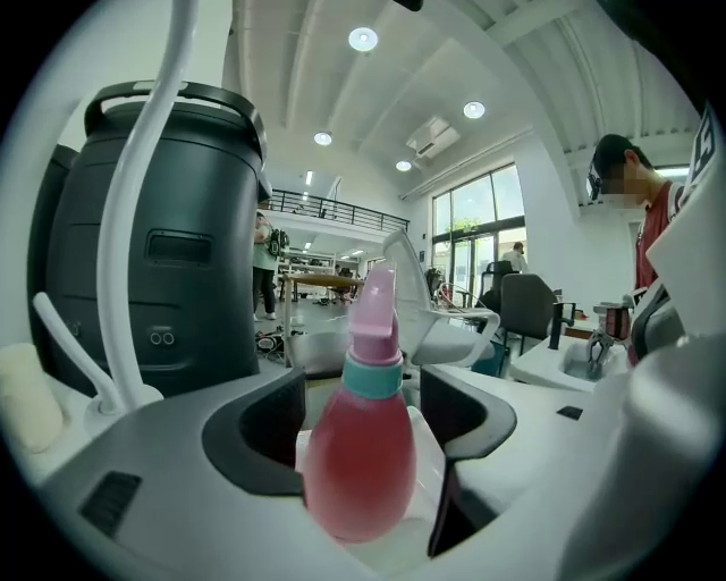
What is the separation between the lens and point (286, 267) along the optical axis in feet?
16.624

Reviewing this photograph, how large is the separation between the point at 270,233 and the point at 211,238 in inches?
88.31

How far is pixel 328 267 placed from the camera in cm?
562.1

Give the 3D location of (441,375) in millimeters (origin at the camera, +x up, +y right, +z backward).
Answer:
(-54, 48, -95)

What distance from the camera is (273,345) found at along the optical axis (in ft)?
4.434

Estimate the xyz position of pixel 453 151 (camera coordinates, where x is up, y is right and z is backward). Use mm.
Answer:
(4235, 2744, -4103)

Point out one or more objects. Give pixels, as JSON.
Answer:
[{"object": "bottle", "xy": [361, 459]}]

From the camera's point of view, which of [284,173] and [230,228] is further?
[284,173]

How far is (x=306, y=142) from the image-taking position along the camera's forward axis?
4.301m

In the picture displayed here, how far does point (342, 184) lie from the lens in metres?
5.442

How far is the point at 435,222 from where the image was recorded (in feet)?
19.358

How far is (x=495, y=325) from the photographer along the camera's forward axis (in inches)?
23.44

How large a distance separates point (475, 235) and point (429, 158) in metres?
3.124

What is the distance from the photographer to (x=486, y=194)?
4.098 m

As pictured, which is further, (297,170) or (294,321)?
(297,170)

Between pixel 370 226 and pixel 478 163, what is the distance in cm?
408.0

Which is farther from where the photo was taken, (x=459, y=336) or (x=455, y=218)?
(x=455, y=218)

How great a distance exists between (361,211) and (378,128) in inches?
109.28
